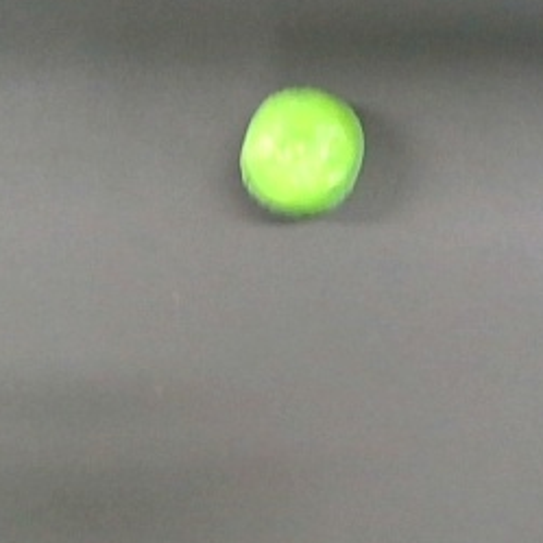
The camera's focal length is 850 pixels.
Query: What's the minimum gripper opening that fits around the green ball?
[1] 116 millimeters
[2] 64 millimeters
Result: [2] 64 millimeters
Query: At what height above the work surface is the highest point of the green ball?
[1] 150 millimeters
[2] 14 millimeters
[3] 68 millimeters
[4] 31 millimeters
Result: [3] 68 millimeters
